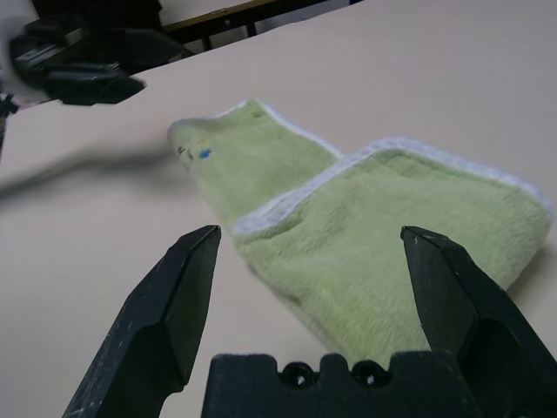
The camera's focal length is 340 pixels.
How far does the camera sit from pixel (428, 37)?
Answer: 0.537 m.
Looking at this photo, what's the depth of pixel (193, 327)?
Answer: 0.098 m.
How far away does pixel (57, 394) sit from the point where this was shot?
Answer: 0.179 m.
